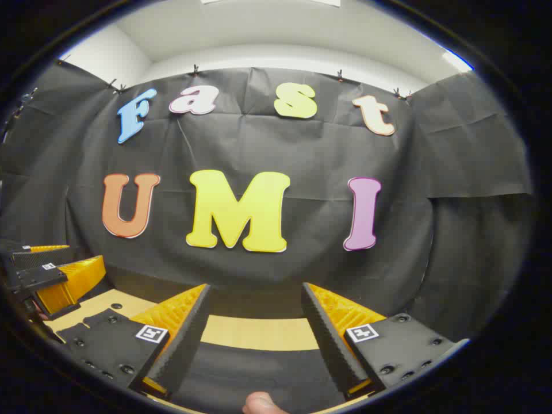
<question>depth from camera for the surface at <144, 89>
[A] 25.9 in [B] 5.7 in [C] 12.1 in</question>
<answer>A</answer>
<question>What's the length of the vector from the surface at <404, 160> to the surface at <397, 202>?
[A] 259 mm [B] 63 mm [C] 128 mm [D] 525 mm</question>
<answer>A</answer>
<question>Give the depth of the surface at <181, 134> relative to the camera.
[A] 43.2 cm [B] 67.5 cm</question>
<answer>B</answer>
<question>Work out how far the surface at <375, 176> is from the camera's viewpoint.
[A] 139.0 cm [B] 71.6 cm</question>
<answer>B</answer>
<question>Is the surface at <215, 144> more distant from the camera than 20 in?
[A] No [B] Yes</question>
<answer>B</answer>
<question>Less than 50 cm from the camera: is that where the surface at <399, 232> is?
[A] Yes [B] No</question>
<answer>B</answer>
